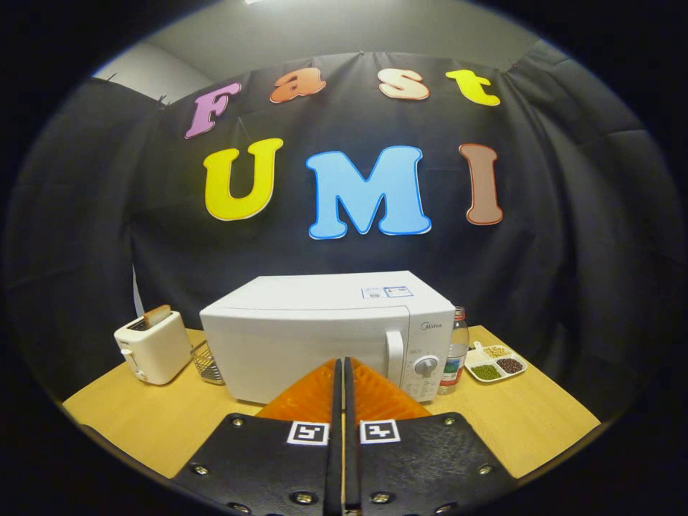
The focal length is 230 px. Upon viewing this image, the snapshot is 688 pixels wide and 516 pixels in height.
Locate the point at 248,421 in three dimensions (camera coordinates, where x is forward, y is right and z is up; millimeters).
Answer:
(61, -36, -69)

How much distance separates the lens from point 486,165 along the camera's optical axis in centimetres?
59.6

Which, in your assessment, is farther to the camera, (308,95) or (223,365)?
(308,95)

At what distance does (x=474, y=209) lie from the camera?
0.616 metres

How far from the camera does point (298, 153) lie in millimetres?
674

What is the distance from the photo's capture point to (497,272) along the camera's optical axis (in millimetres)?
628

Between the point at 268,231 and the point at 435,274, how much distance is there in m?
0.528

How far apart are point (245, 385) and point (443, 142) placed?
0.883m

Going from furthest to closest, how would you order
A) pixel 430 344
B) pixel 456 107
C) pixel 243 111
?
1. pixel 243 111
2. pixel 456 107
3. pixel 430 344

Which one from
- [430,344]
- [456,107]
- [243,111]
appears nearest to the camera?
[430,344]

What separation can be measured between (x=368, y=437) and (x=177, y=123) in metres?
1.313

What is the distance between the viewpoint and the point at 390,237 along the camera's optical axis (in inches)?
25.77

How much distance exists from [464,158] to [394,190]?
0.890 ft

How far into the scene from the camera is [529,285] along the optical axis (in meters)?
0.596

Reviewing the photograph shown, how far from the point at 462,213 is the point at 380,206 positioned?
247 mm

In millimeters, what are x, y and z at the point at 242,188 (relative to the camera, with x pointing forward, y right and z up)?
(700, -336, 270)

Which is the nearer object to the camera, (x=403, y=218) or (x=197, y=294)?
(x=403, y=218)

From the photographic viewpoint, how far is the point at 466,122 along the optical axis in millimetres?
595

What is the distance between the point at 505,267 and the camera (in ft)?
2.037

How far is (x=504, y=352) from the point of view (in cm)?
44.1

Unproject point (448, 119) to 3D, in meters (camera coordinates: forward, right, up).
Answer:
(0.602, 0.352, 0.544)

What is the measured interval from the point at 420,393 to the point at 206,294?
76.1 centimetres

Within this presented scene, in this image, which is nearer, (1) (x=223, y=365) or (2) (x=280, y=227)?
(1) (x=223, y=365)
